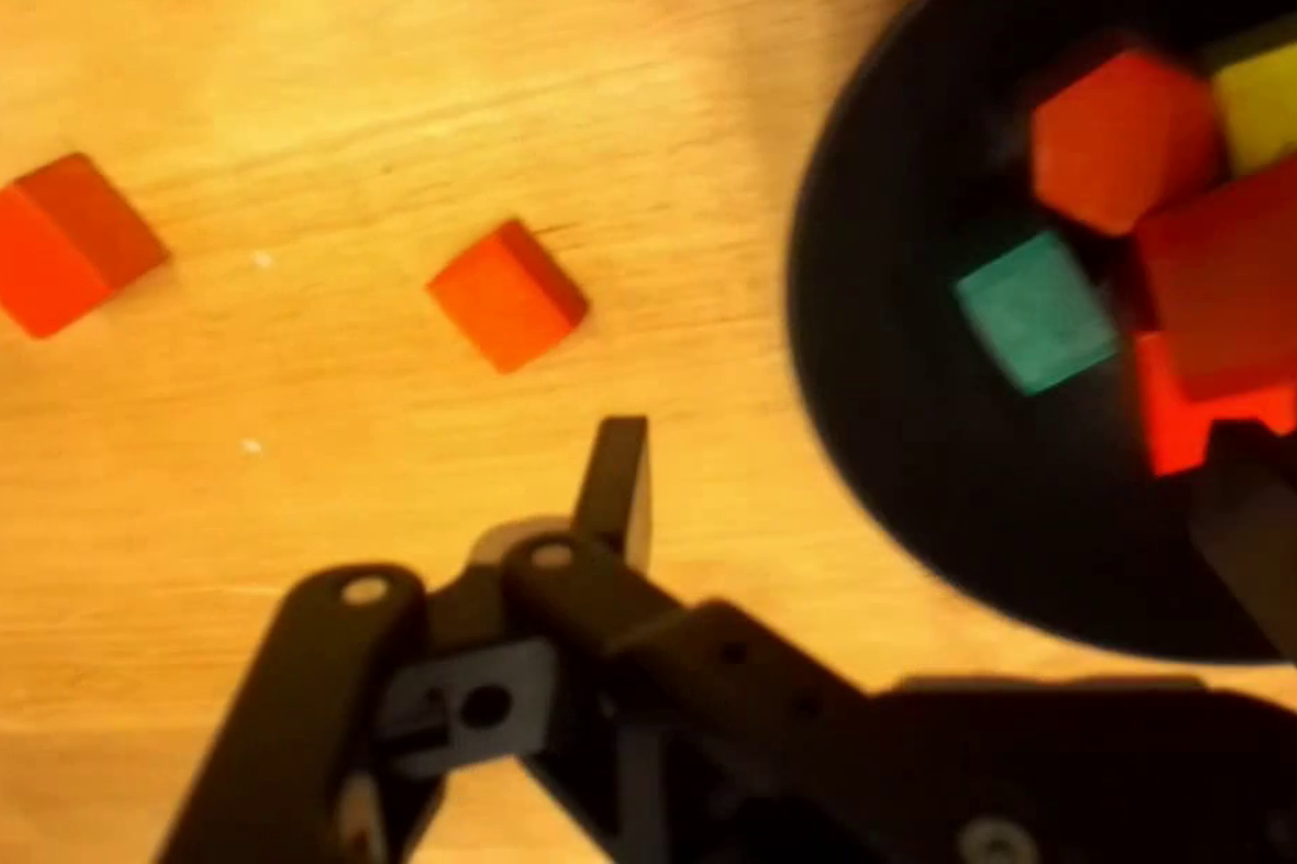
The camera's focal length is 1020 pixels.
Give me the width of the teal block at pixel <1035, 311>, please. (in centimeters)
2.7 cm
How far away does the dark red block at pixel <1267, 274> sit from the point where this was shot? (in centimeters)
19.1 cm
Give me the depth of the teal block at pixel <1035, 311>. (in centimeters)
22.5 cm
In this picture, how far from the camera is the orange-red block at pixel <1122, 140>? (in centimeters)
21.1 cm
